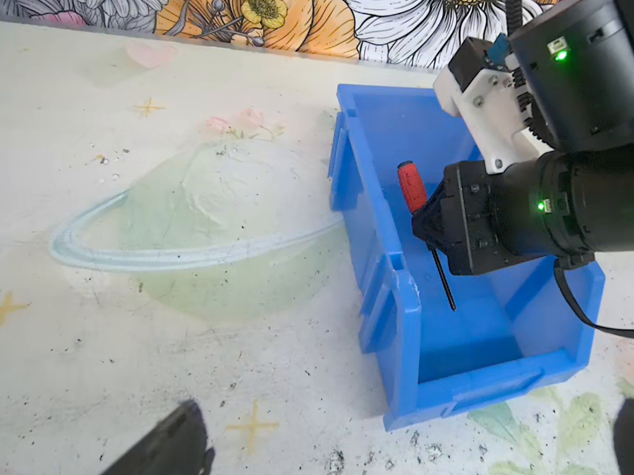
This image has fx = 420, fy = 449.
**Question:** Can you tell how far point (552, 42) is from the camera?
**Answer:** The scene depth at point (552, 42) is 0.143 m.

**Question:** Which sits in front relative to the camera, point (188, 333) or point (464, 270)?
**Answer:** Between point (464, 270) and point (188, 333), the nearer to the camera turns out to be point (464, 270).

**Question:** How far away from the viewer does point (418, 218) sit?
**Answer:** In this image, the depth of point (418, 218) is roughly 0.317 m.

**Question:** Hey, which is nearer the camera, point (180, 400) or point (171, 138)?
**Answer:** Between point (180, 400) and point (171, 138), the lens is nearest to point (180, 400).

